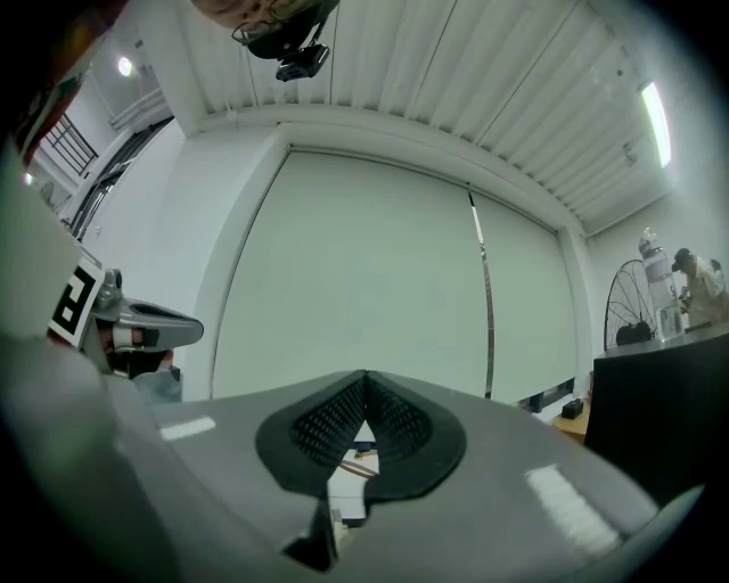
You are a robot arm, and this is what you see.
[request] Which is nearer to us in this shot, the spot at pixel 377,155 or the spot at pixel 221,343?
[reply] That would be the spot at pixel 221,343.
[request] Could you estimate how far the spot at pixel 465,148 is from the camera?
[reply] That's 1.27 m.
[request] What's the distance to the spot at pixel 493,215 from the camera position?
[reply] It's roughly 1.44 m from the lens.
